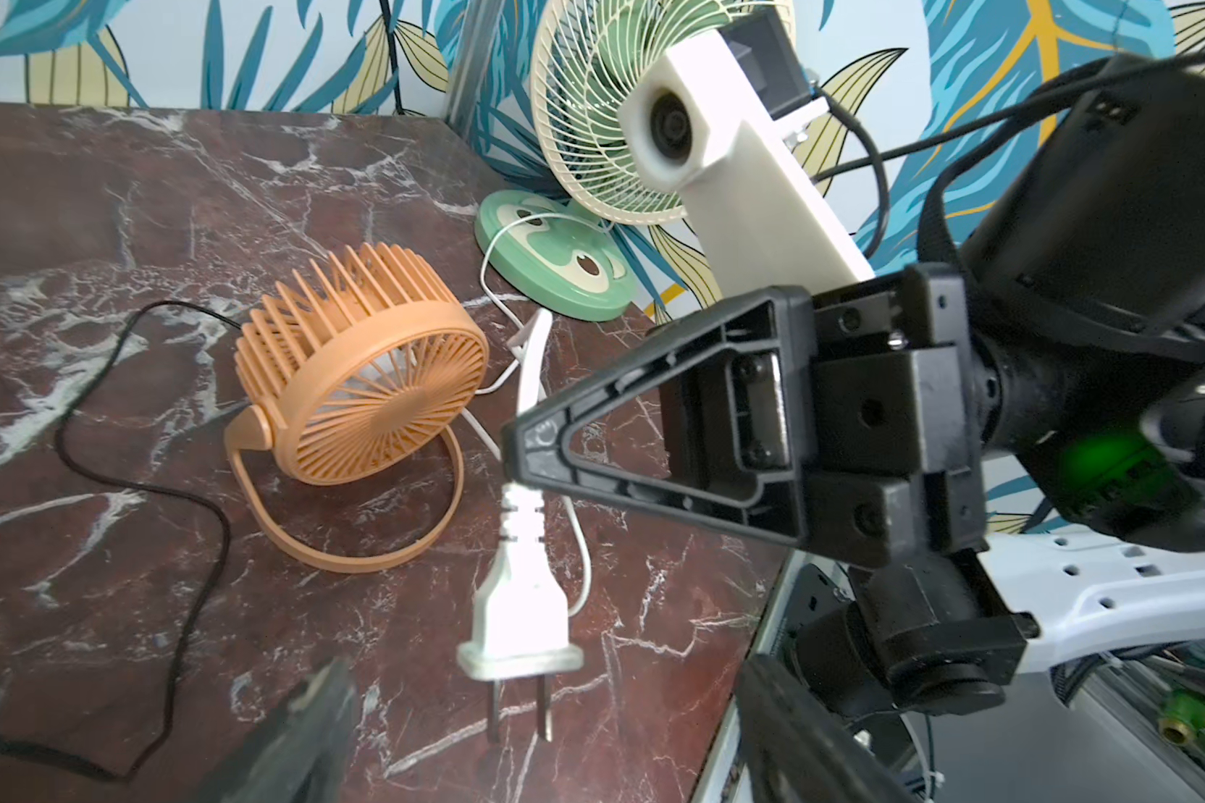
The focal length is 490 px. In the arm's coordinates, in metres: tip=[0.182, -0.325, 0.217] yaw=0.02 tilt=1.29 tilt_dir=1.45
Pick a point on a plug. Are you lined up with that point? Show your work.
Plug: pixel (518, 646)
Going straight down, the gripper lands at: (507, 700)
Gap right in the image ≈ 0.001 m
Gap up in the image ≈ 0.010 m
Image right, in the arm's axes = (cos(yaw), sin(yaw)) = (cos(0.02), sin(0.02)) = (1.000, 0.020)
Image up, in the arm's axes = (-sin(yaw), cos(yaw)) = (-0.020, 1.000)
Move = gap right * image right + gap up * image up = 0.001 * (1.000, 0.020) + 0.010 * (-0.020, 1.000) = (0.001, 0.010) m
New position = tip + move = (0.182, -0.325) + (0.001, 0.010) = (0.183, -0.315) m
Distance to move = sqrt(0.001^2 + 0.010^2) = 0.010 m
Lined up (within 0.02 m)? 0.010 < 0.02, so yes
